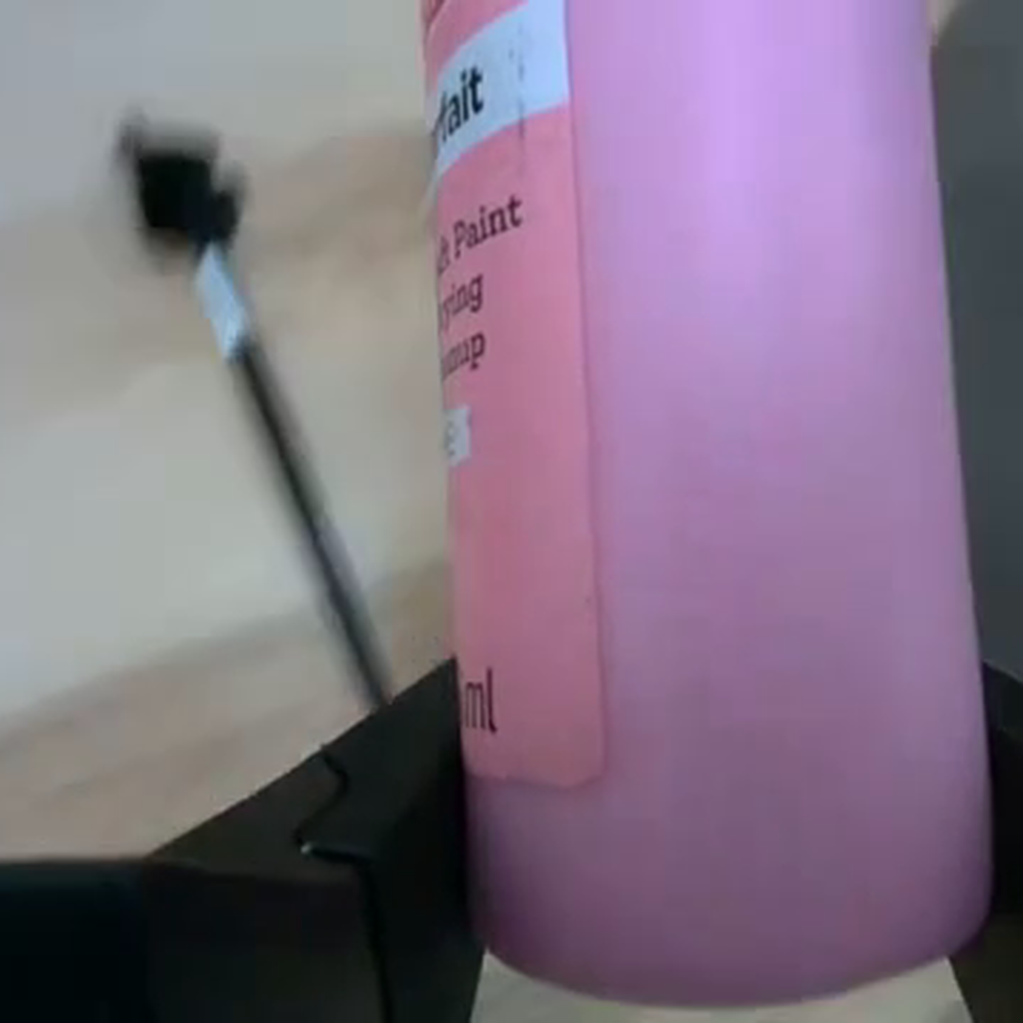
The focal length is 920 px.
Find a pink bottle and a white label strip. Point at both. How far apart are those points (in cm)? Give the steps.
Pink bottle: at (723, 728), depth ≈ 6.8 cm
White label strip: at (501, 80), depth ≈ 7.4 cm
Gap across the image ≈ 5.4 cm
Depth gap = 7.4 - 6.8 = 0.6 cm
Total distance = sqrt(gap across the image^2 + depth gap^2) = sqrt(5.4^2 + 0.6^2) = 5.4 cm
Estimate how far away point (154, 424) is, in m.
0.183
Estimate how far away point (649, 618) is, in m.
0.069
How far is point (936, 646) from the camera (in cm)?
7.5
